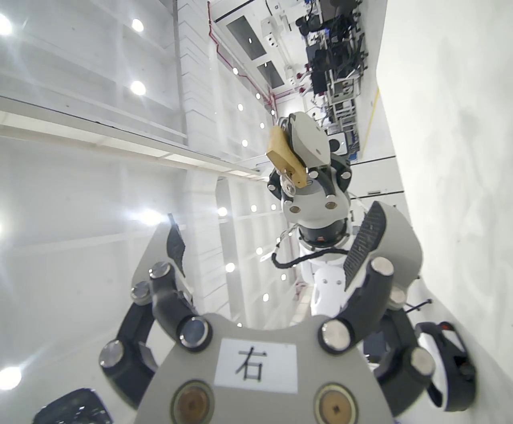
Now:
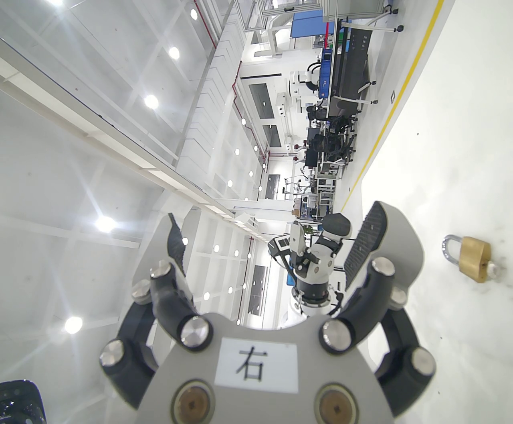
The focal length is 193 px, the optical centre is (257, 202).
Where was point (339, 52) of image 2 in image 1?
out of view
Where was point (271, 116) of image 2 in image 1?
[263, 52]
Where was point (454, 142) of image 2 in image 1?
out of view
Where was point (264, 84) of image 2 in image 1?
[242, 17]
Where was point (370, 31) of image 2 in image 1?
out of view
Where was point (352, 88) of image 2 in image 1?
out of view
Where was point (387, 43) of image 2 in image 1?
out of view
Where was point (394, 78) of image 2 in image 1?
out of view
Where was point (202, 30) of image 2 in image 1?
out of view
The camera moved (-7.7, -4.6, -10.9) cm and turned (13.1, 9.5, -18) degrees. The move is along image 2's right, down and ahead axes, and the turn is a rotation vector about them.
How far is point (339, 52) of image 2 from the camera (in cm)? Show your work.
In image 1: out of view, so can't triangulate
Depth: about 244.7 cm
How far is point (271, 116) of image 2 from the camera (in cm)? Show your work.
In image 1: (263, 52)
Lens distortion: small
Without the rotation = (263, 52) rotated by (-13.1, -9.5, 18) degrees = (266, 116)
Shift in x = 266 - 271 = -5 px, too small to triangulate
Depth: about 619.0 cm
